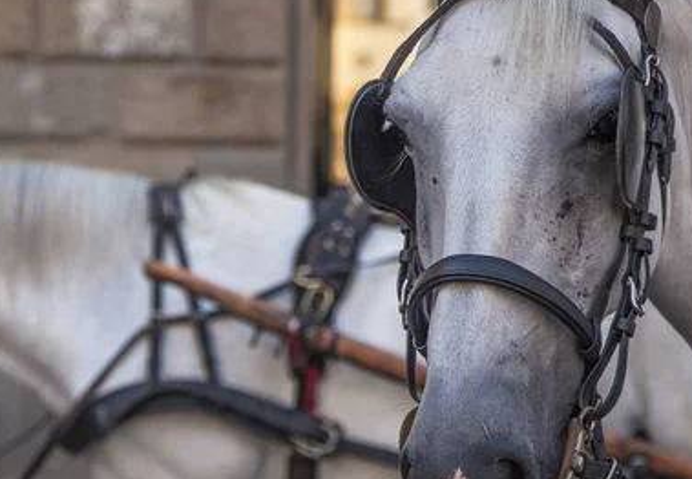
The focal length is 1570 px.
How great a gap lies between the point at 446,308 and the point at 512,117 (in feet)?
0.72

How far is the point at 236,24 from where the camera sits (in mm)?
6801

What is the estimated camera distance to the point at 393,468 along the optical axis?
360 cm

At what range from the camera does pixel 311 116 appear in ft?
22.8

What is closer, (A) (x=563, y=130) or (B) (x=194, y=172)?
(A) (x=563, y=130)

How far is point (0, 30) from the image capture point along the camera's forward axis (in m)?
6.60

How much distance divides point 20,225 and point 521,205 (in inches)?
93.4

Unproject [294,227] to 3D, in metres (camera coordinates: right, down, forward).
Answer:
(-0.12, -0.03, 3.80)

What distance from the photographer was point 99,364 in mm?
3747

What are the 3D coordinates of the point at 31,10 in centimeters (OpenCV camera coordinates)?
(-133, -97, 664)

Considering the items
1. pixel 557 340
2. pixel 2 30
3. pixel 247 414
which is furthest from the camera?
pixel 2 30

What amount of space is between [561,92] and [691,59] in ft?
0.86

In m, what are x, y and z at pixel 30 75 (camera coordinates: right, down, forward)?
(-1.34, -0.69, 6.63)

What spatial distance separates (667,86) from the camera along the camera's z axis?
5.87 ft

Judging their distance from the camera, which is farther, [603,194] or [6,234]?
[6,234]

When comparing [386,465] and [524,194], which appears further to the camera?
[386,465]

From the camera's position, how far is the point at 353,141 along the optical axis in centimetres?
194

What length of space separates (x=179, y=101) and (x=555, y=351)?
17.1 ft

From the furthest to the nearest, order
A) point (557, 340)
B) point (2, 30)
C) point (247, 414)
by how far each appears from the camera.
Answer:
1. point (2, 30)
2. point (247, 414)
3. point (557, 340)

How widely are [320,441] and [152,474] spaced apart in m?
0.42

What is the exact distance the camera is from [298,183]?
688cm

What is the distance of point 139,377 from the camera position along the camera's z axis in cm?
367

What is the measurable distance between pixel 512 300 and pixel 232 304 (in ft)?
6.58
